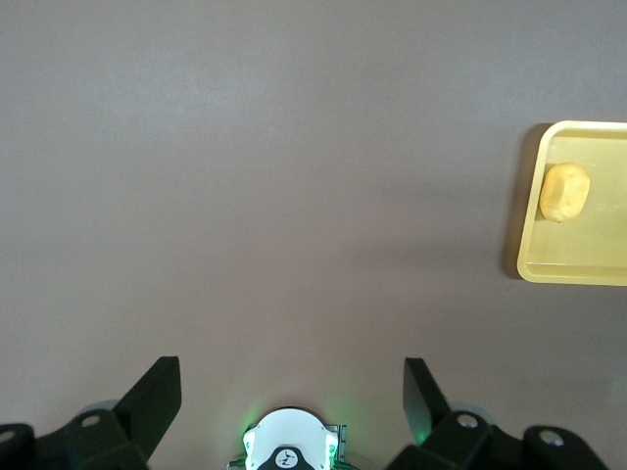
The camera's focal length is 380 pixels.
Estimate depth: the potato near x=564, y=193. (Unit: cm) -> roughly 58.4 cm
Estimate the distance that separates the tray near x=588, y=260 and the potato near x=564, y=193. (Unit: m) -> roughly 0.146 m
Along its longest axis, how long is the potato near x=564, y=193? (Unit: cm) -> roughly 9.2 cm
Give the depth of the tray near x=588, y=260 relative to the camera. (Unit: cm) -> roughly 64.2 cm
